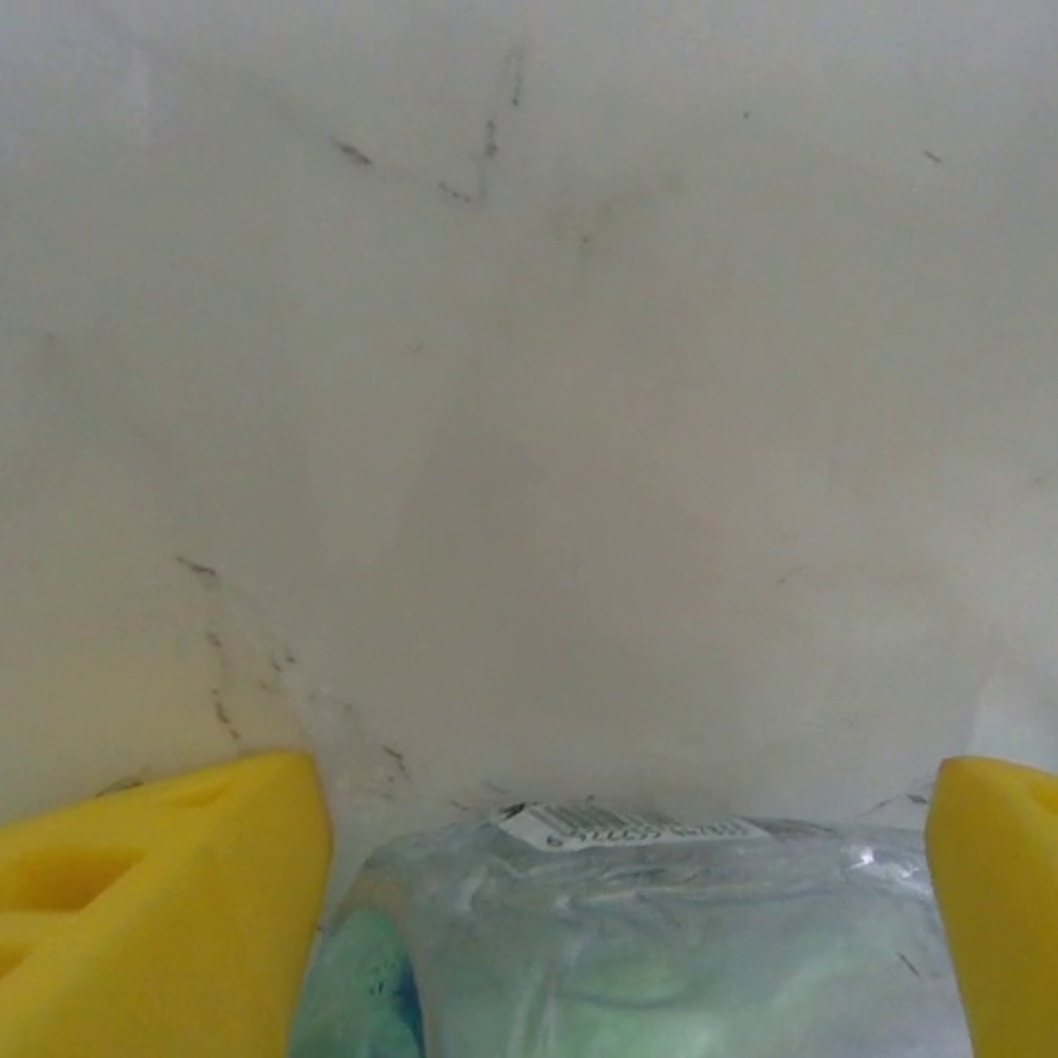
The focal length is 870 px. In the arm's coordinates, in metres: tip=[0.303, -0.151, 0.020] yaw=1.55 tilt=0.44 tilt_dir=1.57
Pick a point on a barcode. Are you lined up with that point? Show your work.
Barcode: at (607, 829)
Where the gripper would land: (592, 736)
Gap right in the picture ~ 0.001 m
Gap up in the picture ~ -0.015 m
Picture right, in the arm's axes = (cos(yaw), sin(yaw)) = (cos(1.55), sin(1.55)) = (0.021, 1.000)
Picture up, in the arm's axes = (-sin(yaw), cos(yaw)) = (-1.000, 0.021)
Move = gap right * picture right + gap up * picture up = 0.001 * (0.021, 1.000) + (-0.015) * (-1.000, 0.021) = (0.015, 0.001) m
New position = tip + move = (0.303, -0.151) + (0.015, 0.001) = (0.318, -0.150) m
Distance to move = sqrt(0.015**2 + 0.001**2) = 0.015 m
Lined up (within 0.02 m)? 0.015 < 0.02, so yes
